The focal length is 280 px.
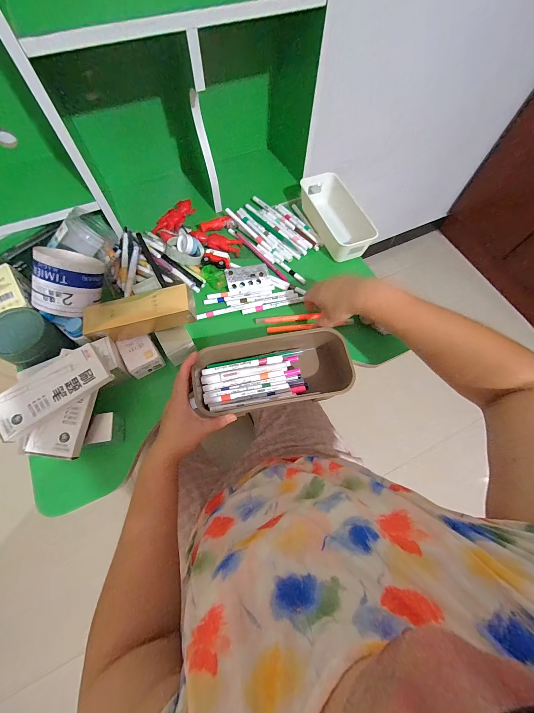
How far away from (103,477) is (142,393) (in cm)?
13.7

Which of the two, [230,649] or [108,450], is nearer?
[230,649]

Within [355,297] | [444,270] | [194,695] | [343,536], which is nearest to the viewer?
[194,695]

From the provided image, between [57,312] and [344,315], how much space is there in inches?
17.83

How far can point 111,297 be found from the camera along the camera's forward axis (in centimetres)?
53.5

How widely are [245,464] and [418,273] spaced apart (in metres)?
1.319

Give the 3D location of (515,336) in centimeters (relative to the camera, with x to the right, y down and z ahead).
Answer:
(117.7, -9.5, 132.2)

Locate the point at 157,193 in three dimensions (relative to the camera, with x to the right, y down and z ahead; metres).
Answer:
(-0.274, -0.407, 0.699)

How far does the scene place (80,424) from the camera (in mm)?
395

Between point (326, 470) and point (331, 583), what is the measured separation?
16.3cm

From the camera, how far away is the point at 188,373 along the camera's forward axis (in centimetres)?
42.0

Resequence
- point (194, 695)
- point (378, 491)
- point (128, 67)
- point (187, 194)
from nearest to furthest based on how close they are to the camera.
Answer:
point (194, 695)
point (378, 491)
point (128, 67)
point (187, 194)

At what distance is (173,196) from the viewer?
712 millimetres

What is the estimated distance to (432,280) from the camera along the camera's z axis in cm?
138.6

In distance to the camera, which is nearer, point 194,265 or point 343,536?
point 343,536

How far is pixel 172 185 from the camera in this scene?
2.291 feet

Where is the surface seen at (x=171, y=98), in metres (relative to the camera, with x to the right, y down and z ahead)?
(-0.201, -0.544, 0.588)

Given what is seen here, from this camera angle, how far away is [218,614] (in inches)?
9.91

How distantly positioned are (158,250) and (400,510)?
58.1 centimetres

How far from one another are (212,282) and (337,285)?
0.835 feet

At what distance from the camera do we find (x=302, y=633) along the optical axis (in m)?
0.219

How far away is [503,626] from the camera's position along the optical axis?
6.85 inches

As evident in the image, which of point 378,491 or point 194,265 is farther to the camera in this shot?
point 194,265
